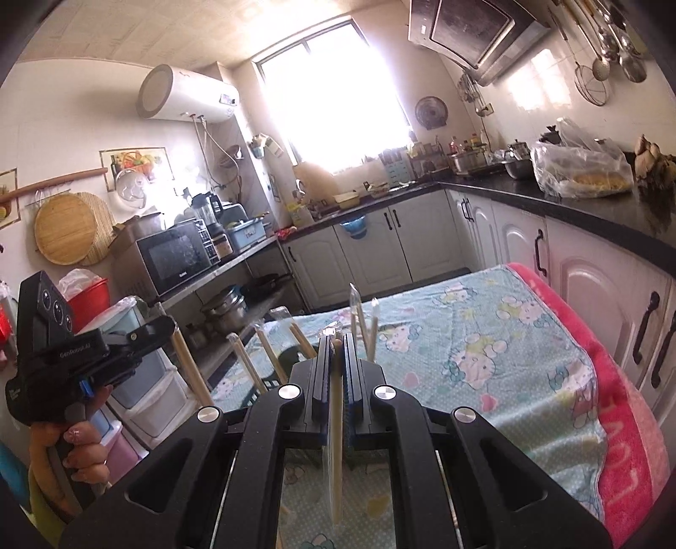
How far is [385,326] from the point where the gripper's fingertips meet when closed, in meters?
0.461

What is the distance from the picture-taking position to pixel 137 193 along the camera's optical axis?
3.651ft

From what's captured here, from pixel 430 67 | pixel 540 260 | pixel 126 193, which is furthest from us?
pixel 430 67

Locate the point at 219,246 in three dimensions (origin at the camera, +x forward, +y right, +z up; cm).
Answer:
(136.0, -65.9, 17.5)

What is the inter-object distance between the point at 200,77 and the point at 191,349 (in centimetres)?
190.6

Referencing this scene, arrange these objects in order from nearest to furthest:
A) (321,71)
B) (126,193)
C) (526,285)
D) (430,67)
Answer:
(526,285), (126,193), (430,67), (321,71)

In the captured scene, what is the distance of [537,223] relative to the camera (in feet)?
1.634

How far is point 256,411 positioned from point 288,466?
330 mm

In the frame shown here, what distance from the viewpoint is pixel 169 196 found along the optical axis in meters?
1.430

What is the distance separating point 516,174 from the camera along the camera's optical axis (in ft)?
2.247

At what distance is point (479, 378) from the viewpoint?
1.055ft

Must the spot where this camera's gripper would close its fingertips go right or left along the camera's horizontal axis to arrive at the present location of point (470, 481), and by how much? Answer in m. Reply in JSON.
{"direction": "right", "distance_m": 0.032}

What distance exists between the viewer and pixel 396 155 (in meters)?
2.040

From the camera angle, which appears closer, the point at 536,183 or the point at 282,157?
the point at 536,183

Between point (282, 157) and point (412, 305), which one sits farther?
point (282, 157)

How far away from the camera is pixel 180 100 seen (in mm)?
1221

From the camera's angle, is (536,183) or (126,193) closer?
(536,183)

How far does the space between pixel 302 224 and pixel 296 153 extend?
76.7 cm

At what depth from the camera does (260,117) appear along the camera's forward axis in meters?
2.128

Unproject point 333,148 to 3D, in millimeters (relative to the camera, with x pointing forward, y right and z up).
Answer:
(2209, -30, 1200)

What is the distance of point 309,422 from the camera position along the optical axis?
71 mm

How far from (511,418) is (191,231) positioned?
1399 millimetres

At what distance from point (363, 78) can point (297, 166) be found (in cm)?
109.4

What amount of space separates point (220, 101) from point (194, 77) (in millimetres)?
343

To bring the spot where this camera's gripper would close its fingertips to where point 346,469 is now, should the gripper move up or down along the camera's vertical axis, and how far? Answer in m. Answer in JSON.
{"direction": "down", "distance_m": 0.215}

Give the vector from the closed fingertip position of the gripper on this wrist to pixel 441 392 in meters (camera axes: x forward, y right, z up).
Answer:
(0.205, 0.154, -0.134)

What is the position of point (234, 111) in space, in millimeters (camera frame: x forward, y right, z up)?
(1813, -898, 1467)
